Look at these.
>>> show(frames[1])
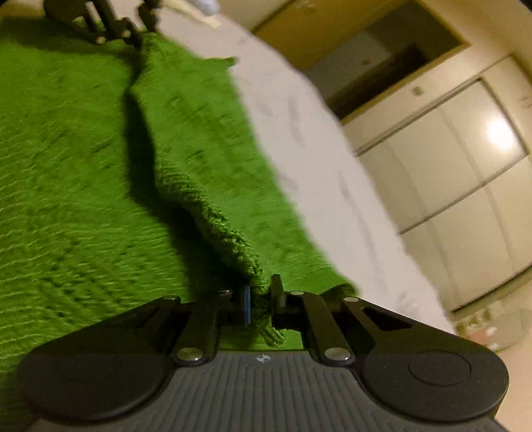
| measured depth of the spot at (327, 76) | 10 feet |
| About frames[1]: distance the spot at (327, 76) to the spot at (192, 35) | 11 feet |
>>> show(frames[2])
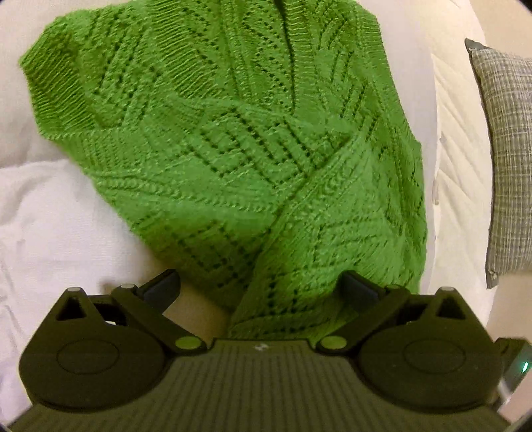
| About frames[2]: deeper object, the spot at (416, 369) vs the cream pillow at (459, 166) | The cream pillow at (459, 166) |
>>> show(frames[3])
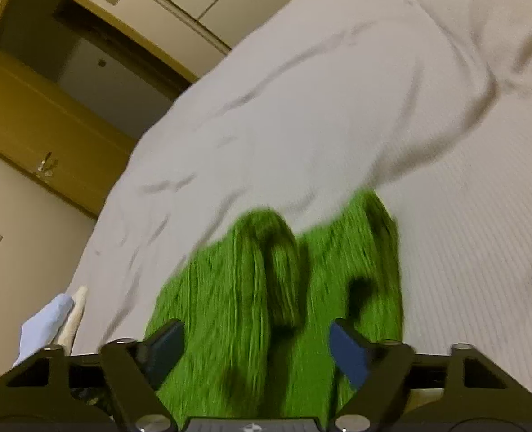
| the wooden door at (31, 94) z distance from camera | 6 feet |
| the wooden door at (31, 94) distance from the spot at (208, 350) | 8 feet |
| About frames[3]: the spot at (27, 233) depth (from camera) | 5 feet |
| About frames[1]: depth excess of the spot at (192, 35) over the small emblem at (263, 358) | 1 foot |
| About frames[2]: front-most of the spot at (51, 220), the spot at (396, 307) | The spot at (396, 307) |
